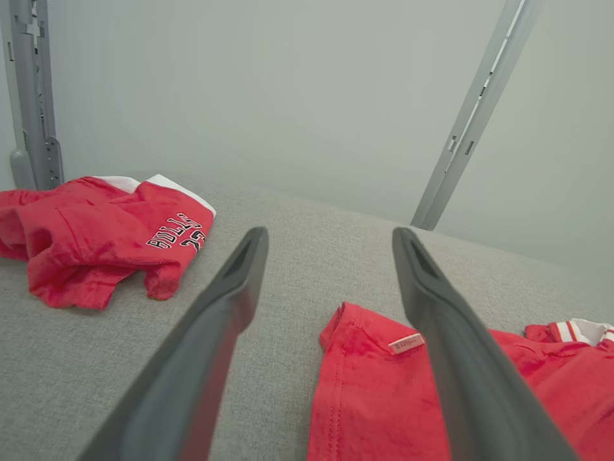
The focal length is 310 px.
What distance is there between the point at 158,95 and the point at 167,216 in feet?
1.795

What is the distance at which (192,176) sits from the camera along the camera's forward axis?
524mm

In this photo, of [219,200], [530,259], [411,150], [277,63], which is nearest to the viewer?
[219,200]

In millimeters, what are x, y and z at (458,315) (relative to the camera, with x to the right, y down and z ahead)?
(36, 20, 72)

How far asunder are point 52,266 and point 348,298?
0.838 feet

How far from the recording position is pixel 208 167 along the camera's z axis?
81.8cm

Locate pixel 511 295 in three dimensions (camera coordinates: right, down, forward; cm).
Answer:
(27.2, 8.6, 40.1)

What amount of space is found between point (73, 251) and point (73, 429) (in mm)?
125

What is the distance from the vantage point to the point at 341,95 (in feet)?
2.338

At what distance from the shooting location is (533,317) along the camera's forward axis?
0.369 meters

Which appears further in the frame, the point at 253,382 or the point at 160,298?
the point at 160,298

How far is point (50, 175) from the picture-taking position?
0.864 metres

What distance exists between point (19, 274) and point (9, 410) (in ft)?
0.425

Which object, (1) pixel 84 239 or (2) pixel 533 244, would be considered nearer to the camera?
(1) pixel 84 239

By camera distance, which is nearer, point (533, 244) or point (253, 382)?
point (253, 382)

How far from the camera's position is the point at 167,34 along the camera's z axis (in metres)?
0.675

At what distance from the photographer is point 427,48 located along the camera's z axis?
653 mm

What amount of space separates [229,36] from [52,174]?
0.631m

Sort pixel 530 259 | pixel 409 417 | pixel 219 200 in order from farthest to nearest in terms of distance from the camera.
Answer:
1. pixel 530 259
2. pixel 219 200
3. pixel 409 417

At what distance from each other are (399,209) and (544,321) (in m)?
0.511

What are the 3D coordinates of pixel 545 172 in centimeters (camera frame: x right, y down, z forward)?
(61.4, -14.9, 76.2)

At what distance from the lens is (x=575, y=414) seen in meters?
0.206

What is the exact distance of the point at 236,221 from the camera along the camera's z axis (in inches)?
15.97
